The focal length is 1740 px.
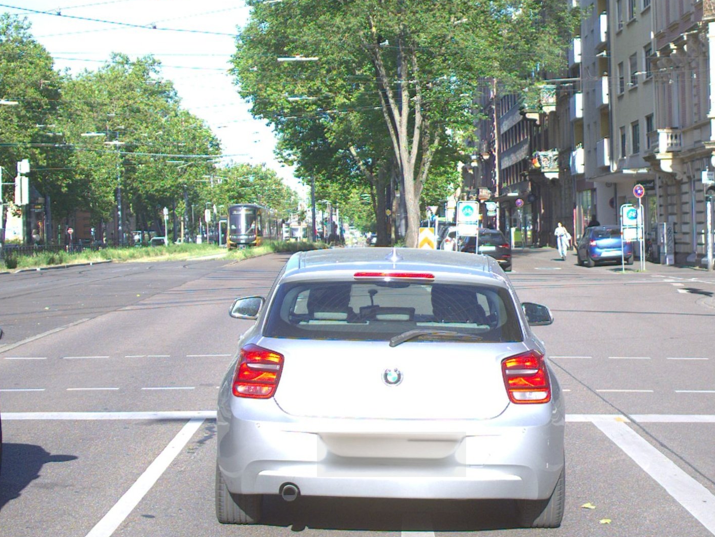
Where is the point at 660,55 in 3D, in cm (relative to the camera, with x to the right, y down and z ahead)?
(1213, -844, 6931)

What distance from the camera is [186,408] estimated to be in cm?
1456

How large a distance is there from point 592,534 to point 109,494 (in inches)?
111

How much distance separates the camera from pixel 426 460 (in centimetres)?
820

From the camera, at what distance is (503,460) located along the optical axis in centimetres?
816

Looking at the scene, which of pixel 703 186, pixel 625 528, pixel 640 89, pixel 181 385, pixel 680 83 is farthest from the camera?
pixel 640 89

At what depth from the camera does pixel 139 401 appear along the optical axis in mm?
15118

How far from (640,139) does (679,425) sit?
6181 cm

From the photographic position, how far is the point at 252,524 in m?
8.68

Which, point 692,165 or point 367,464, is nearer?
point 367,464

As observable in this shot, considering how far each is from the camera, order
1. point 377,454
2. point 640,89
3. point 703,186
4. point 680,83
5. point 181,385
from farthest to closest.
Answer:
point 640,89, point 680,83, point 703,186, point 181,385, point 377,454

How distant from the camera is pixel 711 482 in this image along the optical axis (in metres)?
10.7

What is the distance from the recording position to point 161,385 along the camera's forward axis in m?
16.5

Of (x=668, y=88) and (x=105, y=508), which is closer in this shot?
(x=105, y=508)

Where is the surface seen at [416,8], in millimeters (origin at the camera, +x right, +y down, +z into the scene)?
(2295, -10079, 68008)

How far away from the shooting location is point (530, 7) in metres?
66.2

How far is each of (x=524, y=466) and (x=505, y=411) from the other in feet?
0.92

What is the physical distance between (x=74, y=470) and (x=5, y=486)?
3.55 feet

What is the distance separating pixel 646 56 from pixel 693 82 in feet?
36.2

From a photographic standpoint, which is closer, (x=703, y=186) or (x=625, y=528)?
(x=625, y=528)

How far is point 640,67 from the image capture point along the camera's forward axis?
74080 mm

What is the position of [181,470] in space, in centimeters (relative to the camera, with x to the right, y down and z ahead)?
(-111, 127, 1105)

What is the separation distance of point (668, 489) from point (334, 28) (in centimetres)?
5689
